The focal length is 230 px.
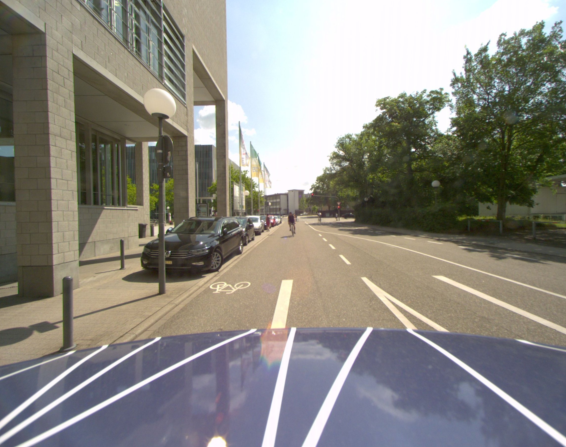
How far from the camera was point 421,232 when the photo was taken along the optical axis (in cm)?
1695

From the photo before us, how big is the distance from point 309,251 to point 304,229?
13.1m

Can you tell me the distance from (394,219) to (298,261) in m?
18.4

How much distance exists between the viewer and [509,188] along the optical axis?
54.5 feet

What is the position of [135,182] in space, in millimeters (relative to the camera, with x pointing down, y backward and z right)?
(-2710, -15193, -9604)

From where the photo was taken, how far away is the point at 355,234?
16.9m

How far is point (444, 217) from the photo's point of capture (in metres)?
16.0

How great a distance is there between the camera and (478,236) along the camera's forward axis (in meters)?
13.7

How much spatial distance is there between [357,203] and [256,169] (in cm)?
1892

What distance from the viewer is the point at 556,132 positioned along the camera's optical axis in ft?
38.6

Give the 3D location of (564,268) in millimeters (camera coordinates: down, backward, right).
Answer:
(1316, -6222, 8249)

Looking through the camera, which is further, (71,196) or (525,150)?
(525,150)

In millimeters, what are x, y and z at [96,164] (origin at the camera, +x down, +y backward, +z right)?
(-2248, -8798, -6989)

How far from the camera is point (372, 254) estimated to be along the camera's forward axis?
8847 millimetres

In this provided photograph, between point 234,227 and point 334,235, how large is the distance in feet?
31.6

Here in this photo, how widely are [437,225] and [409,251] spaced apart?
8.71 metres

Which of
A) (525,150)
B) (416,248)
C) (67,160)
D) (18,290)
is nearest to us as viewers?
(67,160)

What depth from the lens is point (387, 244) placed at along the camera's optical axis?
1176 centimetres

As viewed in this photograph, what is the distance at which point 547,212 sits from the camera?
23.5 meters

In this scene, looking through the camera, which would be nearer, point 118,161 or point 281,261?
point 281,261

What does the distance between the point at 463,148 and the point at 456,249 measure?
847 cm

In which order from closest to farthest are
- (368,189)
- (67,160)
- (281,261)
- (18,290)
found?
(67,160) < (18,290) < (281,261) < (368,189)

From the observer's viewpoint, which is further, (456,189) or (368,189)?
(368,189)
